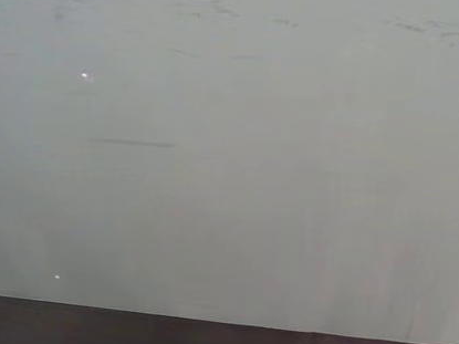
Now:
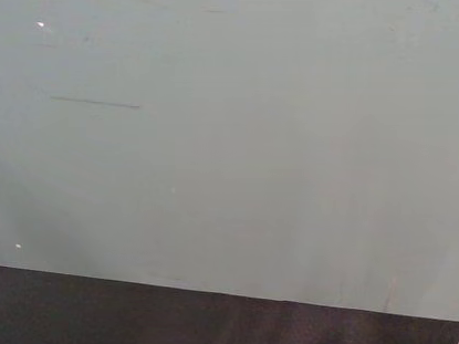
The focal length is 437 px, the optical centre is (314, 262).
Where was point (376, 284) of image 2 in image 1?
[399, 314]
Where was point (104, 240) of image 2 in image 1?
[137, 273]
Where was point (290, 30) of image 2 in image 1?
[314, 76]
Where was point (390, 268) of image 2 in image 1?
[413, 298]
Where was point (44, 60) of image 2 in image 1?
[89, 108]
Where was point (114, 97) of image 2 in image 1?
[150, 140]
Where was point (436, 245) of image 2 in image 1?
[458, 275]
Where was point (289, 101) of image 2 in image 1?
[313, 140]
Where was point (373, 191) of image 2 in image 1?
[395, 224]
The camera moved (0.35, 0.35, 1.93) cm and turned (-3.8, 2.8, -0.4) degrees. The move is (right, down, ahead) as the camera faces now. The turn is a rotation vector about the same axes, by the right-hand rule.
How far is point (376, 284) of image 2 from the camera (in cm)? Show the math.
Same point in image 1: (399, 314)
Lens distortion: small
Without the rotation = (399, 314) rotated by (3.8, -2.8, 0.4) degrees = (376, 285)
Disparity in y = 285 - 284 = 1 px, too small to triangulate
Depth ≈ 77.6 cm
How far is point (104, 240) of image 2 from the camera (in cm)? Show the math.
Same point in image 1: (137, 273)
Lens distortion: small
Without the rotation = (137, 273) rotated by (3.8, -2.8, 0.4) degrees = (112, 243)
Disparity in x = 112 - 104 = 8 px, too small to triangulate
Depth ≈ 73.5 cm
